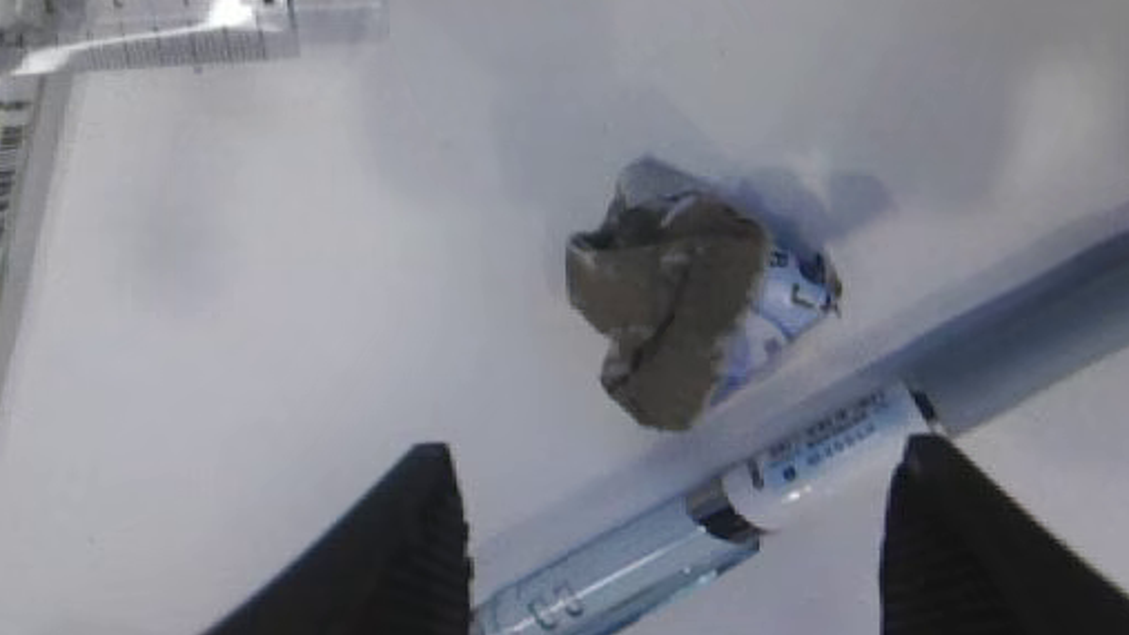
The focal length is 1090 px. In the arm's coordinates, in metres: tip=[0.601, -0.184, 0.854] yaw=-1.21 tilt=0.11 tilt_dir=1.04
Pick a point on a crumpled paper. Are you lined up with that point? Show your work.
Crumpled paper: pixel (680, 304)
Going straight down, the gripper lands at: (681, 339)
Offset right in the image ≈ 0.000 m
Offset up in the image ≈ 0.005 m
Image right, in the arm's axes = (cos(yaw), sin(yaw)) = (cos(-1.21), sin(-1.21)) = (0.353, -0.936)
Image up, in the arm's axes = (-sin(yaw), cos(yaw)) = (0.936, 0.353)
Move = offset right × image right + offset up × image up = 0.000 × (0.353, -0.936) + 0.005 × (0.936, 0.353) = (0.005, 0.002) m
Target = tip + move = (0.601, -0.184) + (0.005, 0.002) = (0.606, -0.182) m
Length of the move = √(0.005² + 0.002²) = 0.005 m
Lined up (within 0.02 m)? 0.005 < 0.02, so yes
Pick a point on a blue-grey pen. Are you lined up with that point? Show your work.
Blue-grey pen: pixel (856, 433)
Going straight down, the gripper lands at: (681, 339)
Offset right in the image ≈ 0.027 m
Offset up in the image ≈ -0.021 m
Image right, in the arm's axes = (cos(yaw), sin(yaw)) = (cos(-1.21), sin(-1.21)) = (0.353, -0.936)
Image up, in the arm's axes = (-sin(yaw), cos(yaw)) = (0.936, 0.353)
Move = offset right × image right + offset up × image up = 0.027 × (0.353, -0.936) + (-0.021) × (0.936, 0.353) = (-0.010, -0.033) m
Target = tip + move = (0.601, -0.184) + (-0.010, -0.033) = (0.591, -0.217) m
Length of the move = √((-0.010)² + (-0.033)²) = 0.034 m
Lined up (within 0.02 m)? 0.034 ≥ 0.02, so no
